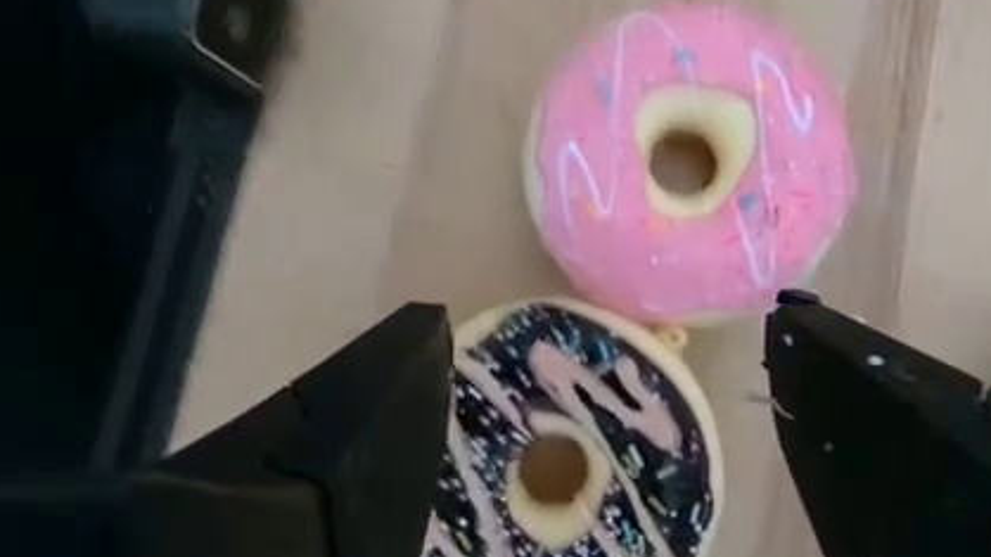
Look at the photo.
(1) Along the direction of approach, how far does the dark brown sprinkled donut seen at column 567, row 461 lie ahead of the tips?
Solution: 1.9 inches.
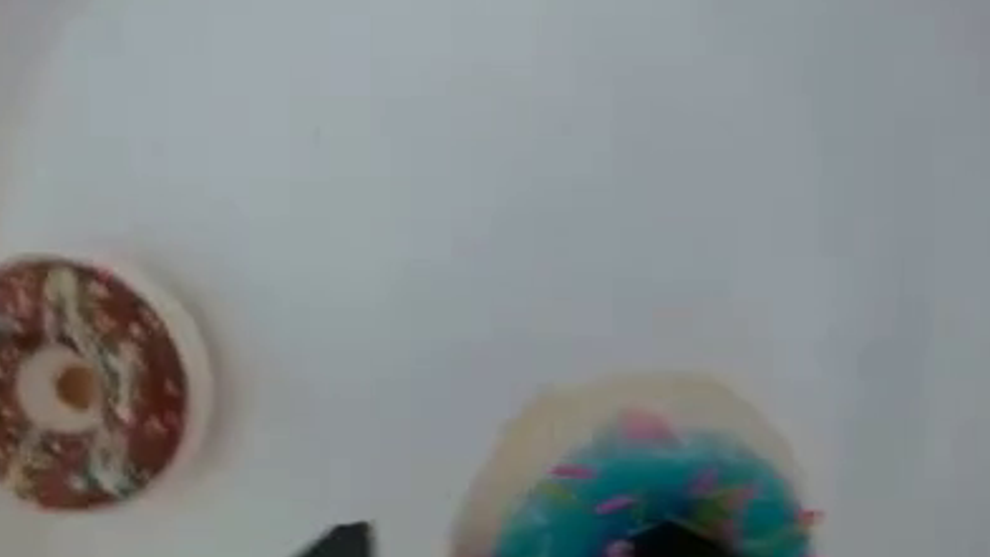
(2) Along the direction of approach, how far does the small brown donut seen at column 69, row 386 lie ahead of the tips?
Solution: 1.5 inches.
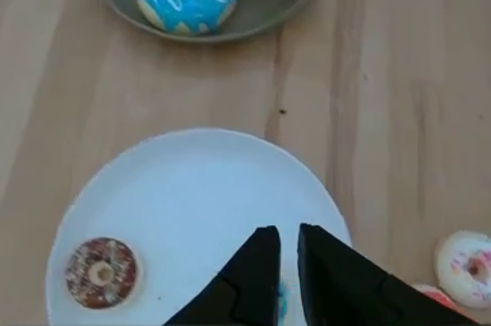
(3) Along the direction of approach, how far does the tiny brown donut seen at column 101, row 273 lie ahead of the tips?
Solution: 5.2 inches.
